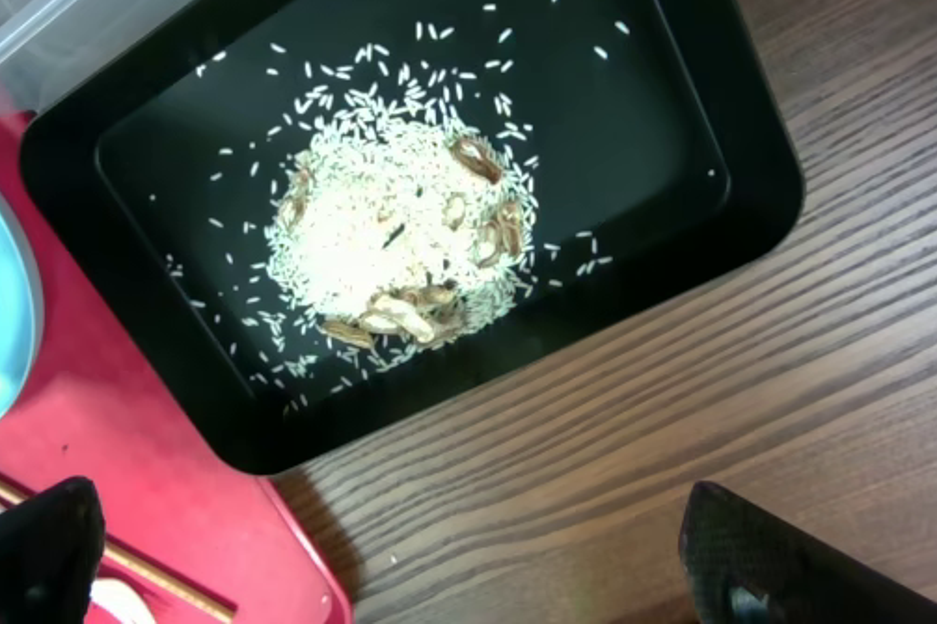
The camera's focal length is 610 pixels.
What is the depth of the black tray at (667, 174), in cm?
23.7
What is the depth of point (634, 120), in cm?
25.1
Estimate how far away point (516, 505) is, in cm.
32.3
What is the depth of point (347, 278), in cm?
28.2
